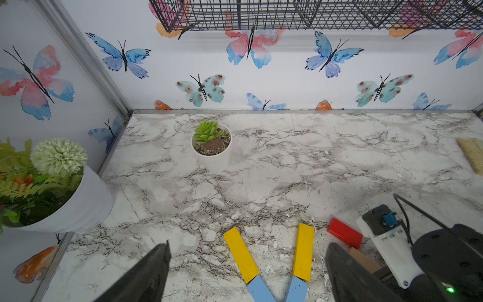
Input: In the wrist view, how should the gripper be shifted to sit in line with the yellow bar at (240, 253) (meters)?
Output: left by 0.01 and down by 0.22
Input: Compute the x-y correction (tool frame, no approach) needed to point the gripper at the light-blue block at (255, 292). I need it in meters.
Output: right by 0.02 and down by 0.25
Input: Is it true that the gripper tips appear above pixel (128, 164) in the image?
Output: no
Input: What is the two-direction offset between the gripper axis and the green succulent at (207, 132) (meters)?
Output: left by 0.08 and down by 0.04
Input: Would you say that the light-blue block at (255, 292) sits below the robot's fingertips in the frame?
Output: yes
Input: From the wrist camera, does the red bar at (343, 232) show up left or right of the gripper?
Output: right
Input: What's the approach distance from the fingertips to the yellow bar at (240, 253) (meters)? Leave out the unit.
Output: 0.15
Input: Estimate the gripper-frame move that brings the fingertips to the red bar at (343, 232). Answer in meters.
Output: right by 0.20, down by 0.20 and forward by 0.18
